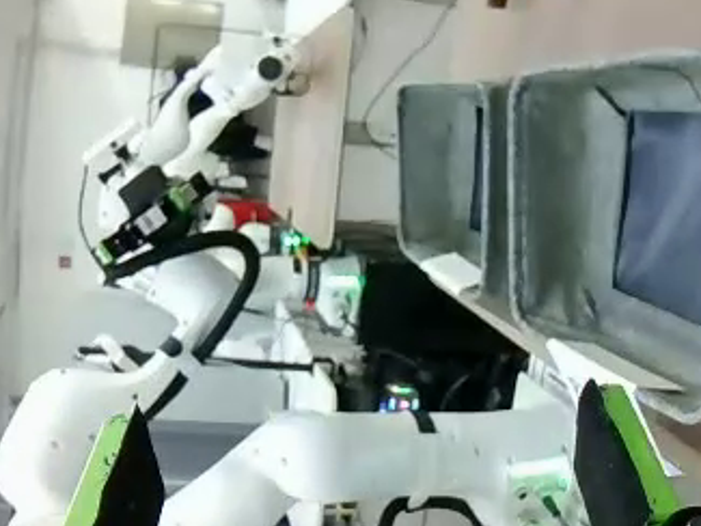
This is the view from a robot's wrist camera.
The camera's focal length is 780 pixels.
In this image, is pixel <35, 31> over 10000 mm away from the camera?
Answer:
no
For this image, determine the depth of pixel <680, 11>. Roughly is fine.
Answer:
approximately 59 cm
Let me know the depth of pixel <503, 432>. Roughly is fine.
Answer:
approximately 99 cm
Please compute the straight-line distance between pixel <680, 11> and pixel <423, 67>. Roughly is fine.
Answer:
approximately 150 cm
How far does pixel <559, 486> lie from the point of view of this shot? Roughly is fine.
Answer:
approximately 95 cm
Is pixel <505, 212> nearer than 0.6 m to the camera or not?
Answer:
no
